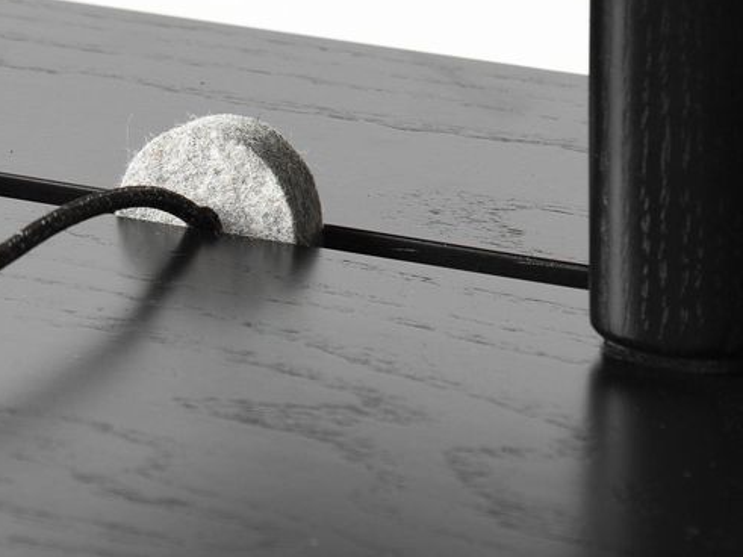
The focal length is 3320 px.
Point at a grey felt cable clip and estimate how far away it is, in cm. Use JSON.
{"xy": [233, 177], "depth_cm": 78.8}
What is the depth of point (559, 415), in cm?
70.0
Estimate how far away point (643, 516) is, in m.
0.662
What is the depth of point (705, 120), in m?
0.692
